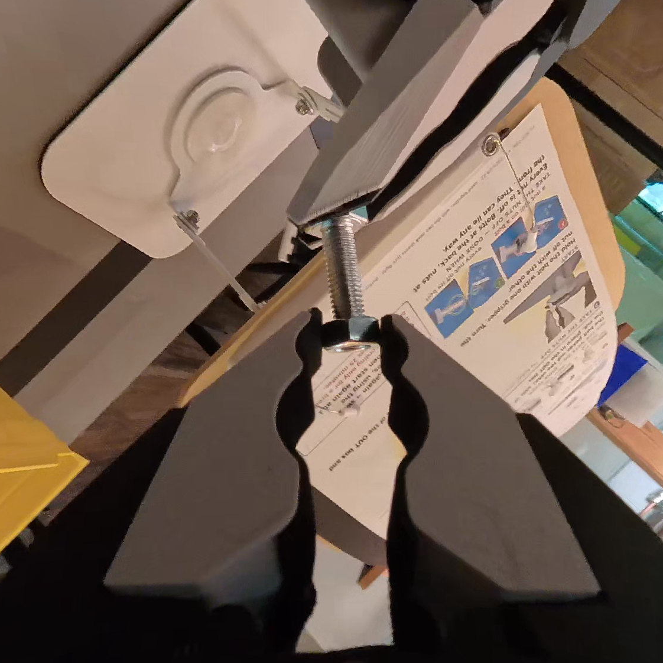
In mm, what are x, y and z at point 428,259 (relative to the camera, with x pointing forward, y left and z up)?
(314, -64, 46)

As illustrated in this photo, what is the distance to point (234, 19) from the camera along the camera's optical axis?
0.321 m

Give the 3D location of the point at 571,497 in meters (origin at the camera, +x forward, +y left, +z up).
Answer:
(0.074, -0.039, -0.027)

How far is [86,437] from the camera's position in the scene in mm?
2186

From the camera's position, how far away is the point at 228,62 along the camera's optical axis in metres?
0.341

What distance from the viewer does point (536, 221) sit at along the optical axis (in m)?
0.339

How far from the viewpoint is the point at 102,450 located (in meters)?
2.404

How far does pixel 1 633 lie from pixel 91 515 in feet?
0.059

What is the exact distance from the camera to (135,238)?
39.7cm

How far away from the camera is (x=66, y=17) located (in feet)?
0.839

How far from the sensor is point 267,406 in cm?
9.5

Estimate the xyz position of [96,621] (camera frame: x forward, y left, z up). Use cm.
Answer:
(5.8, 2.9, -3.6)

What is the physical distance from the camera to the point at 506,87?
16.0cm
